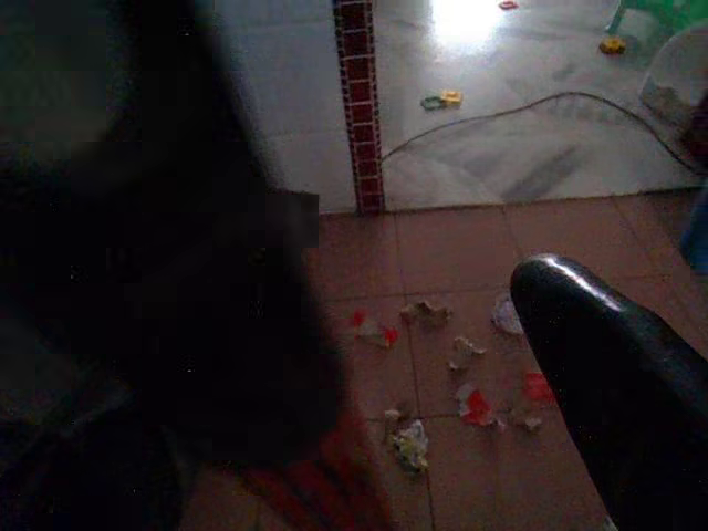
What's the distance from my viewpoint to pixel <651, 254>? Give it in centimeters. Maybe 99 cm.
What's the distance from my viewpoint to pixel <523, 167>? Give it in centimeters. Maybe 122 cm.
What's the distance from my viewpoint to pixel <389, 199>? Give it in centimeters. Maybe 118 cm.
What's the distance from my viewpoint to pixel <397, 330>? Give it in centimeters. Maybe 93 cm.
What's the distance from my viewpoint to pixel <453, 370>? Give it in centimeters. Maybe 86 cm.
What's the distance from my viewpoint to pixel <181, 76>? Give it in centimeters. Maybe 7 cm.
